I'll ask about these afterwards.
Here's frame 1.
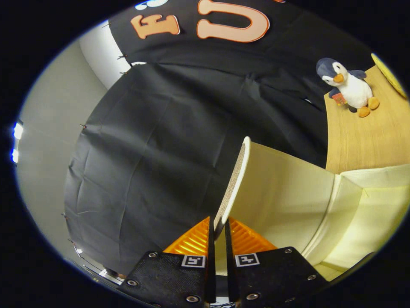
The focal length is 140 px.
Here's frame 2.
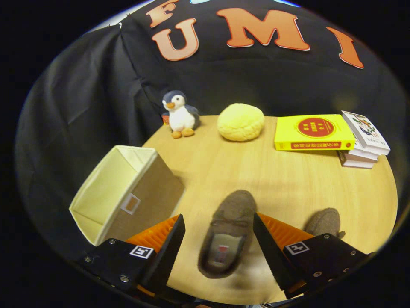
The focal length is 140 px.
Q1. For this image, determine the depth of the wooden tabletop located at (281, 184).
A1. Close to 322 mm.

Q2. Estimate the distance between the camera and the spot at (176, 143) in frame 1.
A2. Roughly 776 mm.

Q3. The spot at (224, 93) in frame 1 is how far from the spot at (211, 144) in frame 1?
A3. Straight line: 369 mm.

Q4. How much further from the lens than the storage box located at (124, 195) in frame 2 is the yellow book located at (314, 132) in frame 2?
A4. 131 mm behind.

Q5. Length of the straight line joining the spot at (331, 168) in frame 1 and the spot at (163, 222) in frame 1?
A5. That's roughly 843 mm.

